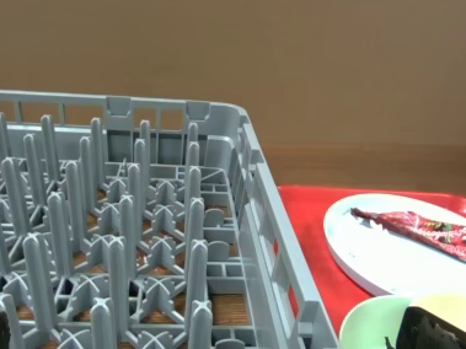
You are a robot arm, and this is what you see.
How far is the red strawberry-print wrapper at (458, 240) from where the fingertips are?
A) 245 mm
B) 414 mm
B)
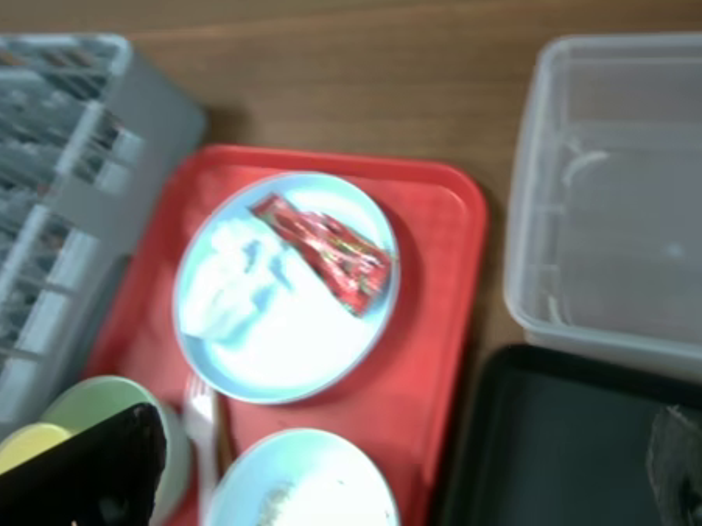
How far is the red tray at (385, 408) from where the fingertips are?
A) 266 mm
B) 565 mm
A)
